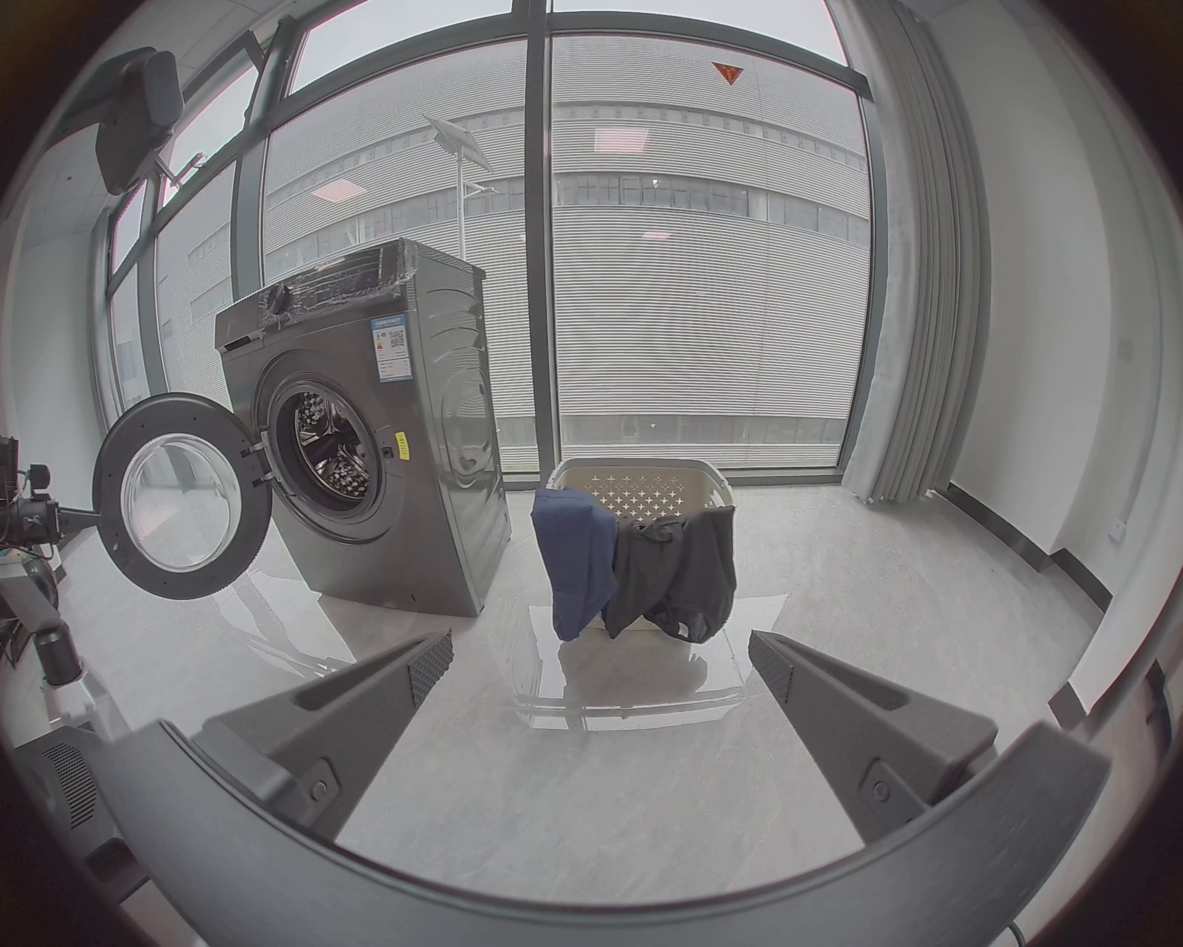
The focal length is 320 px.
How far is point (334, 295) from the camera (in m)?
0.412
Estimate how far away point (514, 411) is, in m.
1.305
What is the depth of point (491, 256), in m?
1.034
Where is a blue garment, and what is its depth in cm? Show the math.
Position in the image: (573, 528)
Edges: (545, 566), (614, 553)
Span in pixels = √((614 − 545)² + (566 − 553)²) = 70 px
Real span ≈ 12.7 cm
Depth = focal length × real span ÷ span in pixels = 320 × 12.7 ÷ 70 = 58.1 cm
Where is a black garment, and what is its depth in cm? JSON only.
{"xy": [675, 563], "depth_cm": 55.9}
